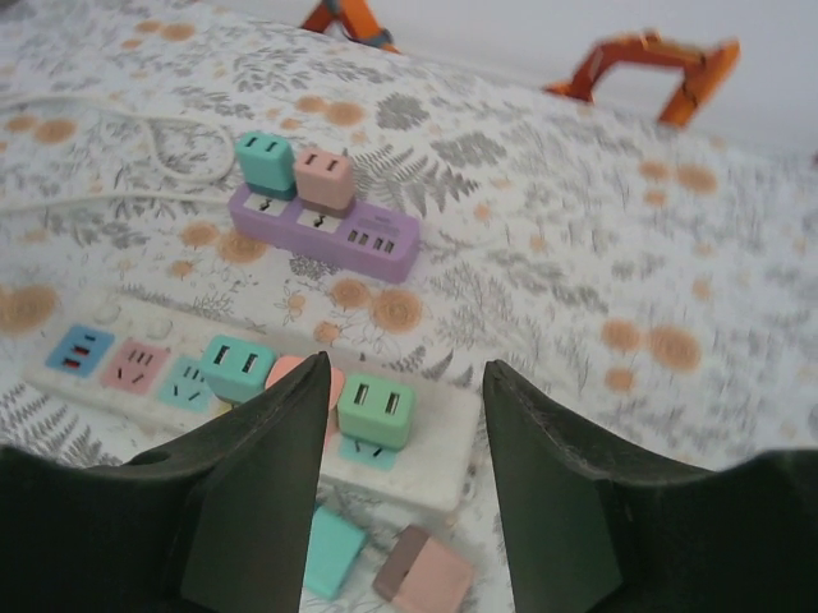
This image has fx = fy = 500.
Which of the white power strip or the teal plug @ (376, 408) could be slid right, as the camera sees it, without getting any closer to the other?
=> the teal plug
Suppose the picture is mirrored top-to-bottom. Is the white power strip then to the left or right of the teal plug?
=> left
